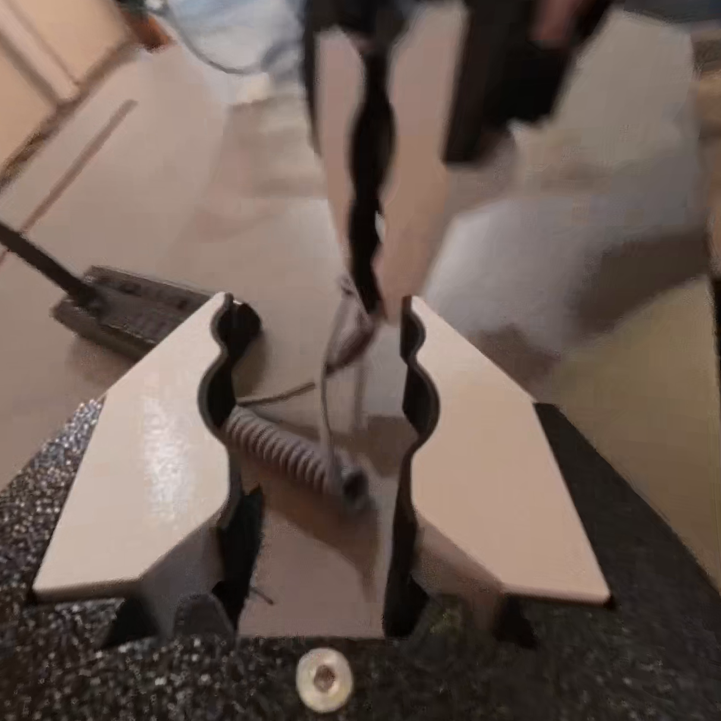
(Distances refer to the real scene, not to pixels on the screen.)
the spot at (326,277) → the spot at (531,46) length	0.154 meters
measured distance the spot at (112,232) to the spot at (78,536)	0.408 meters
camera depth of the spot at (112,232)	0.403 meters
camera depth of the spot at (531,46)	0.128 meters
depth to the spot at (332,54)	0.162 meters
range to the spot at (78,536)	0.065 meters
